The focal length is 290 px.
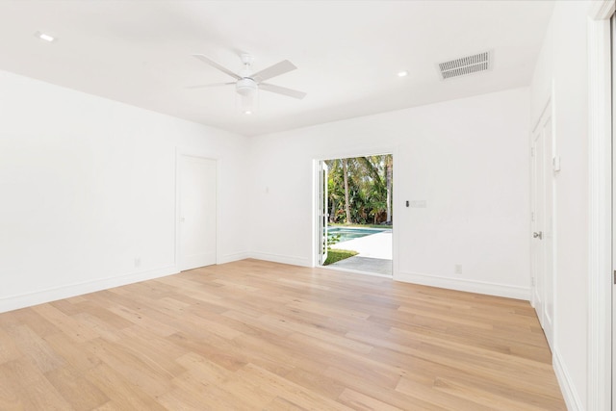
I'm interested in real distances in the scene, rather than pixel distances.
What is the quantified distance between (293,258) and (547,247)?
4.07 metres

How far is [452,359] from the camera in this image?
7.41ft

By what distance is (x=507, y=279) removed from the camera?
374 centimetres

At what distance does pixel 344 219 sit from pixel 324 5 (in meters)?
12.8

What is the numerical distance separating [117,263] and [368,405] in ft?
13.3

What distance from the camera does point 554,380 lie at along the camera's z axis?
1.98 metres

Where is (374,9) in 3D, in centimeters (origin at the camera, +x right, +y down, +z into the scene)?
(51, -150, 221)

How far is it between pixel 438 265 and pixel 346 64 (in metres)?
3.04

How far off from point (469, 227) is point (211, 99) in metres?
4.05

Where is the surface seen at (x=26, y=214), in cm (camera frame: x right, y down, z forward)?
(-332, 10, 340)

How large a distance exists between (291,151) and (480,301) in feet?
13.3

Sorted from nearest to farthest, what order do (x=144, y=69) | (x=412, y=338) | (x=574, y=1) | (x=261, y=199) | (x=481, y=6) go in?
(x=574, y=1) → (x=481, y=6) → (x=412, y=338) → (x=144, y=69) → (x=261, y=199)

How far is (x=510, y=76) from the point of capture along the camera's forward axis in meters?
3.35

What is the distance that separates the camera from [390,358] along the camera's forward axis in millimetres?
2279

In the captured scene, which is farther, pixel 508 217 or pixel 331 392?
pixel 508 217

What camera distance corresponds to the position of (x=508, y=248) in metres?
3.75

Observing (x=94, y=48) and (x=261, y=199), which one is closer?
(x=94, y=48)

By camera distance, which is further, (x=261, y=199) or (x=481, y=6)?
(x=261, y=199)

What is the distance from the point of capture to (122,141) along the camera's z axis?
4.32 metres

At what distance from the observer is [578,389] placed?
5.14ft

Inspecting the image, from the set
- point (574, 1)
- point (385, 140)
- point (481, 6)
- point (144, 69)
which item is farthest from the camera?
point (385, 140)

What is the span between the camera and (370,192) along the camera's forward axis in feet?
45.3

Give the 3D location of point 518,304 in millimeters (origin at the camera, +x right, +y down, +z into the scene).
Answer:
(2527, 1191, 3465)
